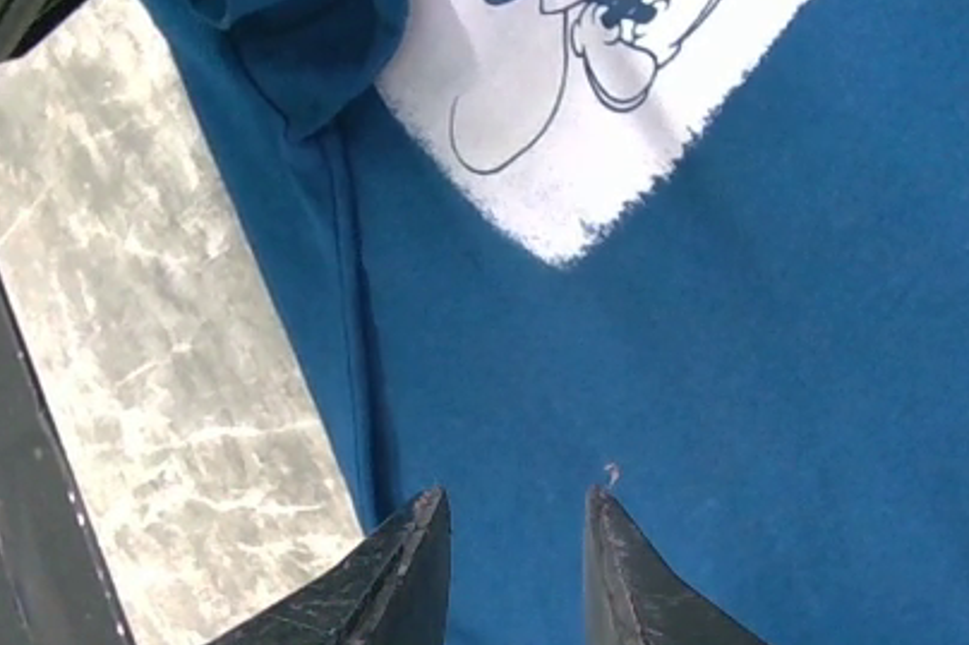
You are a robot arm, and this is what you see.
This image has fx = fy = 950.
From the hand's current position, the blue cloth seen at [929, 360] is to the right.
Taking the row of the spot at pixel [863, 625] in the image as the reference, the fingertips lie above it.
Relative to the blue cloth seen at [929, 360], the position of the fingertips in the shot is lower.
